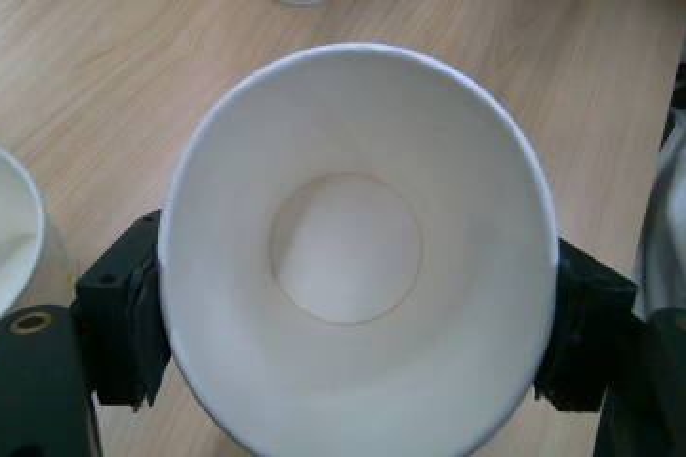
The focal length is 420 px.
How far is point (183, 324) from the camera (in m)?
0.080
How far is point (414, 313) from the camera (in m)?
0.107
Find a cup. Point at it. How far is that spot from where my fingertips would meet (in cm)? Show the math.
Where the fingertips would meet: at (322, 256), depth ≈ 11.4 cm
Cup: at (351, 237), depth ≈ 12.4 cm
Forward = object depth − fingertip depth = 12.4 − 11.4 = 1.0 cm
Right of the fingertips ≈ 0.9 cm
Down from the fingertips ≈ -0.5 cm
Straight-line distance = √(forward² + right² + down²) = √(1.0² + 0.9² + (-0.5)²) = 1.4 cm
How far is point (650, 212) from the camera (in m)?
0.281
